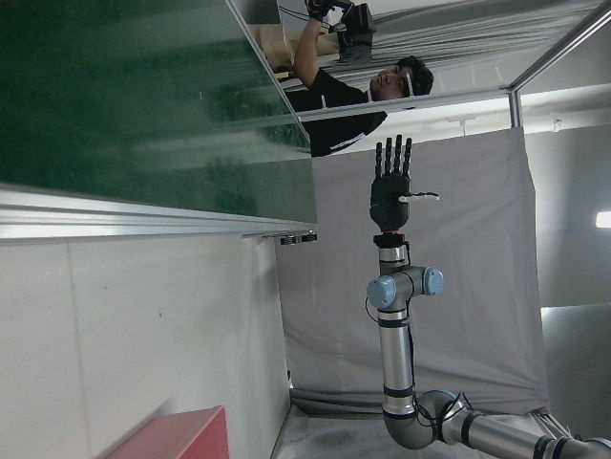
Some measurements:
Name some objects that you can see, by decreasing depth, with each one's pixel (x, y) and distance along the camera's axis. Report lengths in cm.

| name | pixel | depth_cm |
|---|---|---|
| gray curtain | [481, 338] | 159.4 |
| red box | [211, 412] | 63.9 |

